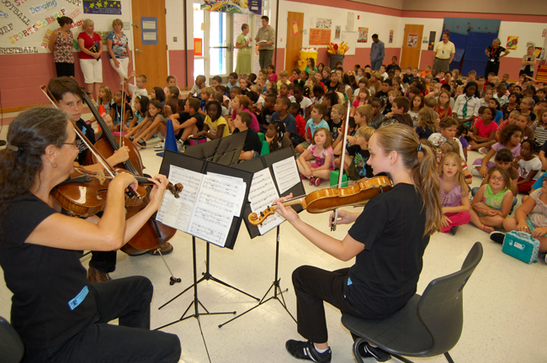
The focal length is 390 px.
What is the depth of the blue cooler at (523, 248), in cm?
335.2
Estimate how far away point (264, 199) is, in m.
2.258
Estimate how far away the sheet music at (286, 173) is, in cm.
239.5
